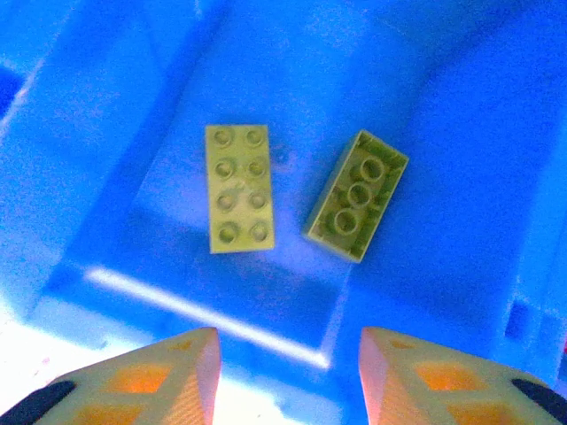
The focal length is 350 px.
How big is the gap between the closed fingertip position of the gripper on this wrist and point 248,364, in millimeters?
63

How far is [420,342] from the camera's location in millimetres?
79

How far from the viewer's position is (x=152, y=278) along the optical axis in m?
0.180

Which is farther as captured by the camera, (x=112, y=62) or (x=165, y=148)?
(x=165, y=148)

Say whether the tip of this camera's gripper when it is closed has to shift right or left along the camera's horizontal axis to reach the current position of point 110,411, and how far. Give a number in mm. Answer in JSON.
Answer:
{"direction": "left", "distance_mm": 31}

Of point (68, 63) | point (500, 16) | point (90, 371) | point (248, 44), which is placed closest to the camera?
point (90, 371)

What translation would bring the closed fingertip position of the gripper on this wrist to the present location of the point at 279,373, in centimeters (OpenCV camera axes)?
(-0.4, 3.4, 5.8)

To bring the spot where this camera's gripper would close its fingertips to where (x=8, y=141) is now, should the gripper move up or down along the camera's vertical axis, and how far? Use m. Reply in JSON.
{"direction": "up", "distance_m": 0.052}

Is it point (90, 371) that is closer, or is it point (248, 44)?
point (90, 371)

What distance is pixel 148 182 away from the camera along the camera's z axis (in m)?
0.183

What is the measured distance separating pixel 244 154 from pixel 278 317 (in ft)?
0.296

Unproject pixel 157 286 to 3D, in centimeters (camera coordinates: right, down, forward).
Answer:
(-6.7, 3.7, 18.1)

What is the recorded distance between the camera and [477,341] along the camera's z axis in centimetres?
10.0

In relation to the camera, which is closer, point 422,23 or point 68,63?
point 68,63

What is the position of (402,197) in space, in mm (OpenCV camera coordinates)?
(61, -10, 179)

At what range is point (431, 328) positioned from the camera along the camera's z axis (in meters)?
0.121

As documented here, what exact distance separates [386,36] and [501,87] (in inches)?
3.83

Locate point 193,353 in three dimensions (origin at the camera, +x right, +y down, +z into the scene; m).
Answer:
(-0.020, 0.029, 0.074)

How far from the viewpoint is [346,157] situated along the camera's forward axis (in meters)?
0.182

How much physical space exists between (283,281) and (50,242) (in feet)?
0.371

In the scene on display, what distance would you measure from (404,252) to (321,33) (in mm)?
141

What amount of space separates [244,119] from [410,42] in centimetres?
11.6

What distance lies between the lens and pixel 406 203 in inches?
6.80

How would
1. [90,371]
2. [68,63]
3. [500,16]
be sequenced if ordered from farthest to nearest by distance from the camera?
[500,16] > [68,63] > [90,371]

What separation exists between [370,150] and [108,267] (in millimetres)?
153

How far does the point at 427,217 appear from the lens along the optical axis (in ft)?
0.496

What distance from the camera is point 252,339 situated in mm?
187
